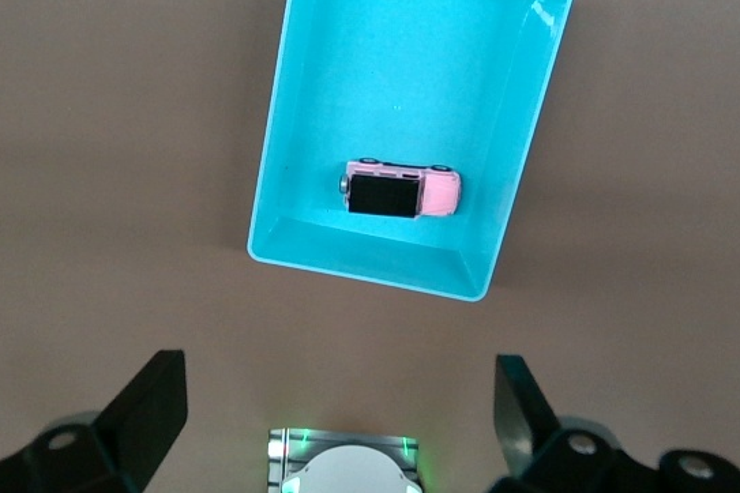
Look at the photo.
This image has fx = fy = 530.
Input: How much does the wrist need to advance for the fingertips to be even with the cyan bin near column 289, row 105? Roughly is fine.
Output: Roughly 0.38 meters
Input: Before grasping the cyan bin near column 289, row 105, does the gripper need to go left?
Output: Yes
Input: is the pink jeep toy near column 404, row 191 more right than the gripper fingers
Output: Yes
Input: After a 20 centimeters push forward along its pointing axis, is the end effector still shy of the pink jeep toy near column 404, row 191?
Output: Yes
